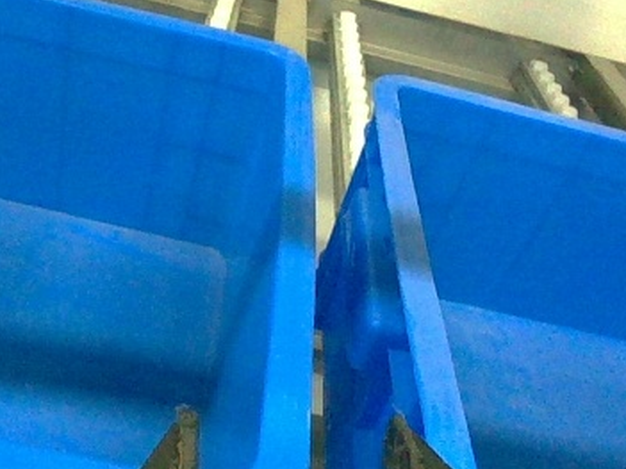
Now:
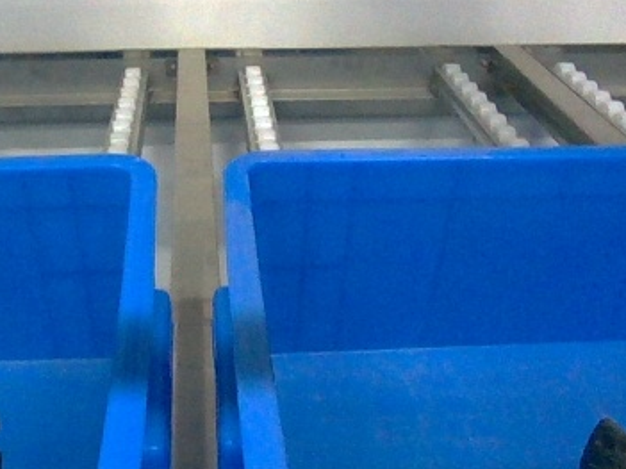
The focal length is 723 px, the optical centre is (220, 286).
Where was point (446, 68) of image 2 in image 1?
[534, 64]
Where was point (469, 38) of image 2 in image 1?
[563, 40]
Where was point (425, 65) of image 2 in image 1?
[512, 56]
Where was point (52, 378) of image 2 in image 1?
[136, 248]
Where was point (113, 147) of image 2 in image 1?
hidden
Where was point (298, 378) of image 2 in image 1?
hidden
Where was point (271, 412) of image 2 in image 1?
[429, 301]
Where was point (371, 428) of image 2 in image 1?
hidden
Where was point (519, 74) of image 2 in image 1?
[607, 87]
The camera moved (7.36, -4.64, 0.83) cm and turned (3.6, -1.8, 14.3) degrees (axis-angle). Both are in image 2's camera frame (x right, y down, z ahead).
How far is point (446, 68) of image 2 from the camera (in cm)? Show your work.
Same point in image 1: (534, 64)
Lens distortion: small
Corrected for the turn = (534, 64) rotated by (-3.6, 1.8, -14.3) degrees = (496, 38)
Disparity in x = 496 − 446 = 50 px
Pixels from centre = 496 − 220 = 276 px
Depth = (focal length × move right − pixels from centre × move ahead) / disparity = (723 × 7.36 − 276 × 0.83) / 50 = (5321.28 − 229.08) / 50 = 5092.2 / 50 = 101.8 cm
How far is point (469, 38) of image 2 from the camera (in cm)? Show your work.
Same point in image 1: (563, 40)
Lens distortion: small
Corrected for the turn = (563, 40) rotated by (-3.6, 1.8, -14.3) degrees = (517, 8)
Disparity in x = 517 − 469 = 48 px
Pixels from centre = 517 − 220 = 297 px
Depth = (focal length × move right − pixels from centre × move ahead) / disparity = (723 × 7.36 − 297 × 0.83) / 48 = (5321.28 − 246.51) / 48 = 5074.77 / 48 = 105.7 cm
